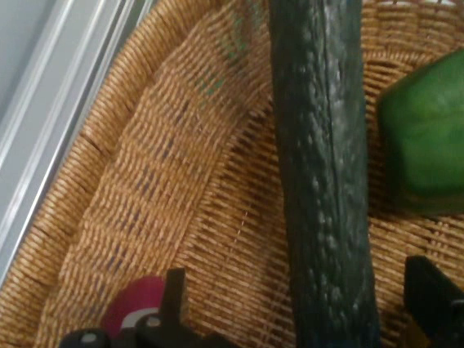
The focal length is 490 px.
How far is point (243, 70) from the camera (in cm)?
27.4
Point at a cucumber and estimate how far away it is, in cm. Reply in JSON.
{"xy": [315, 33], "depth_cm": 19.4}
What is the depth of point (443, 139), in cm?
19.6
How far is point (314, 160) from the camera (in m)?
0.20
